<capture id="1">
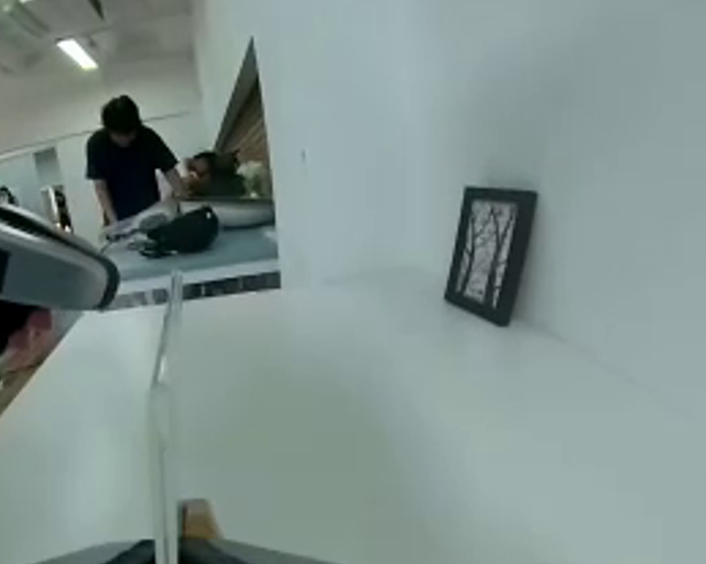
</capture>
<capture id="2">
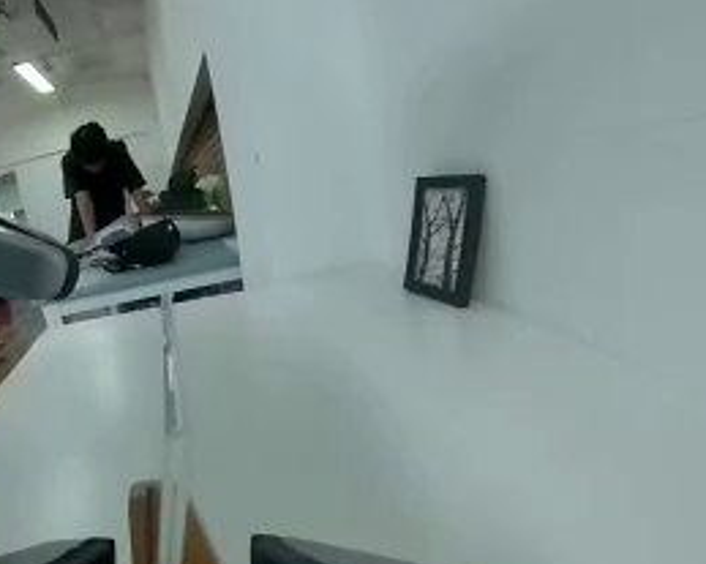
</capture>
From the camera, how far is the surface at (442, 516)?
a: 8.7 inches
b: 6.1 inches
a
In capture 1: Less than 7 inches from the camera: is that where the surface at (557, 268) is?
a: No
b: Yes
a
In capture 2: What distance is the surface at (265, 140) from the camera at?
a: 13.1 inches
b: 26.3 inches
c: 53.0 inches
b
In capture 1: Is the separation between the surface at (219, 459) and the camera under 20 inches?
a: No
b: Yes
b
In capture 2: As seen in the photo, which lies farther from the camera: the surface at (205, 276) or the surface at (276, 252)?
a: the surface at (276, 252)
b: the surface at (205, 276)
b
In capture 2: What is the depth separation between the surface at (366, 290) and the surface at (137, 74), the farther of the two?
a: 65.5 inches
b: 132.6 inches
b
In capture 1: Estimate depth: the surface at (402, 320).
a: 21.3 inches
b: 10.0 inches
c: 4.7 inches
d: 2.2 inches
a
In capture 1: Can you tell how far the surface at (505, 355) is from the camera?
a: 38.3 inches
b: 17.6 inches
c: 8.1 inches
b
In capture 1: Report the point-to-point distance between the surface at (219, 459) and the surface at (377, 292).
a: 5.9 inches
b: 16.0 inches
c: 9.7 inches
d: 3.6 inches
b
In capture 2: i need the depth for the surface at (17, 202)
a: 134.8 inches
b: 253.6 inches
a
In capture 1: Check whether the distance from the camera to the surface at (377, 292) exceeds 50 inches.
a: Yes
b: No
b
